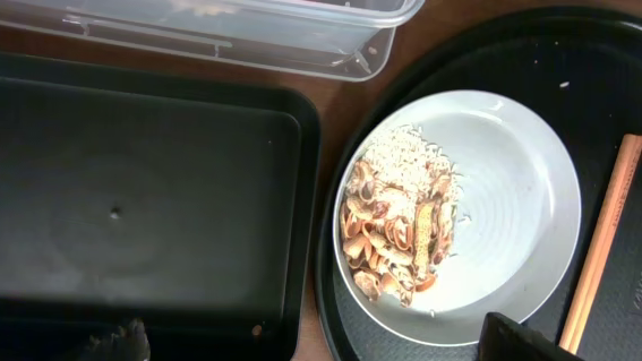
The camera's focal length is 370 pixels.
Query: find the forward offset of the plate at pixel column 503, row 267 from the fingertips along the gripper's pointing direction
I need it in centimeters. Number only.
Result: 17
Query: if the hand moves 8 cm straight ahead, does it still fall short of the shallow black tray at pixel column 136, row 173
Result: Yep
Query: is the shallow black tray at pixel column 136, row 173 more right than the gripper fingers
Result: Nope
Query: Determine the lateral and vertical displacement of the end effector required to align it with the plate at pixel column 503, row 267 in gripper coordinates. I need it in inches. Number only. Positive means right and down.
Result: +6, +4
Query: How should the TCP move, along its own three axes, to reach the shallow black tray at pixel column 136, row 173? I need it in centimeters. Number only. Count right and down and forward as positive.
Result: -13, +2, +17
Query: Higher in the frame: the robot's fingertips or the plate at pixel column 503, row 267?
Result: The plate at pixel column 503, row 267
